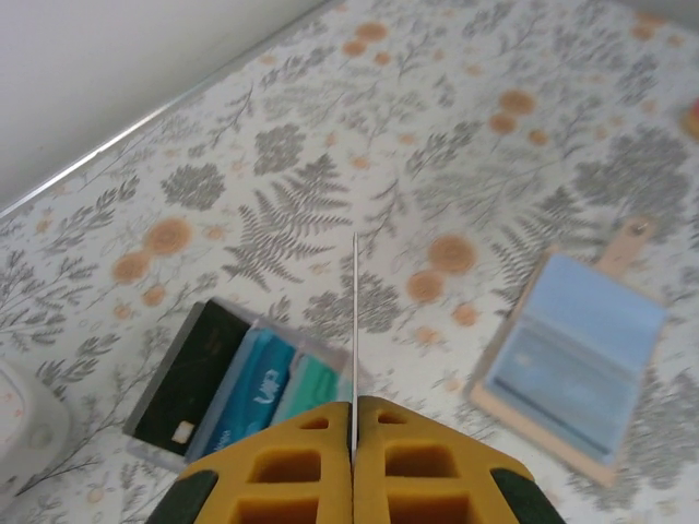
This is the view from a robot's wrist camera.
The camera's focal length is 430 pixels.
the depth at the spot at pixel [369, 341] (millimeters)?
336 millimeters
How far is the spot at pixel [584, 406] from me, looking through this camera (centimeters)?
30.2 centimeters
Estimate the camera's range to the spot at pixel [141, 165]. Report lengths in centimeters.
42.7 centimeters
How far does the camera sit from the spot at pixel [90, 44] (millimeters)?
427 millimeters
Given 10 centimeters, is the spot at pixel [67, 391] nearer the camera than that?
nope
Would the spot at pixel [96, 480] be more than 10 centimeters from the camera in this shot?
yep
